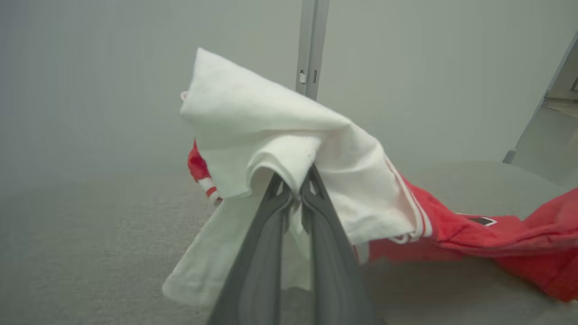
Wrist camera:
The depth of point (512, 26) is 67.1 cm.
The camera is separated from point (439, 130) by 81.5 cm.
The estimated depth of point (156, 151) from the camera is 62.5 cm.
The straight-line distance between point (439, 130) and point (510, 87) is 30.8 cm.
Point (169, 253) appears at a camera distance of 23.0 cm.
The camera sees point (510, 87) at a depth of 78.3 cm.
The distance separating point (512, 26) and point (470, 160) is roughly 50.9 cm.
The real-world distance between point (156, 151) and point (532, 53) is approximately 129.2 cm.
